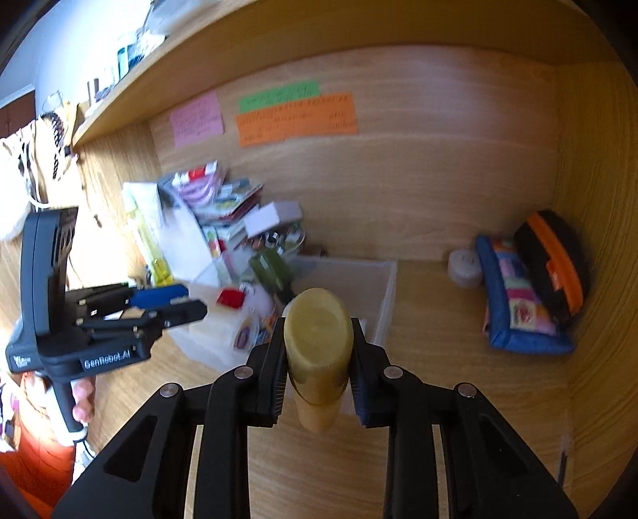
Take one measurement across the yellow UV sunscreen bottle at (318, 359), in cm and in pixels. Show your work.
Real span ≈ 2.5 cm
Edge pixels: (287, 363), (351, 355)
Span in pixels = √((351 - 287)² + (363 - 355)²) = 64 px
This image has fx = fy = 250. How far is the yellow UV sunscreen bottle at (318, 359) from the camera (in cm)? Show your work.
Distance from the camera = focal length × real span / span in pixels = 250 × 2.5 / 64 = 9.8 cm
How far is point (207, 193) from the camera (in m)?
0.363
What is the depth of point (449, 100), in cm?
23.5
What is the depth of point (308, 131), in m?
0.334
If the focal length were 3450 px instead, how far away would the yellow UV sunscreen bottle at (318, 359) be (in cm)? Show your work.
Distance from the camera = focal length × real span / span in pixels = 3450 × 2.5 / 64 = 134.8 cm
